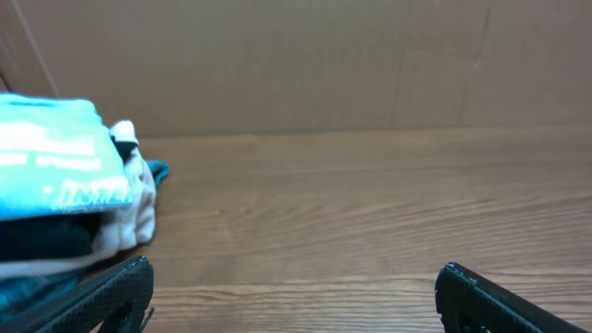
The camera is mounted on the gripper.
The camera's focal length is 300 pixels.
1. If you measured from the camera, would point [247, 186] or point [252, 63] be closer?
point [247, 186]
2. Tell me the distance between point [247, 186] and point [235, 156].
101 millimeters
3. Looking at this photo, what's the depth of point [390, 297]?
280 millimeters
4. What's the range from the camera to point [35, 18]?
509 millimeters
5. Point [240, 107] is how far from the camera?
594 millimeters
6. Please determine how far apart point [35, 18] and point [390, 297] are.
692 millimeters
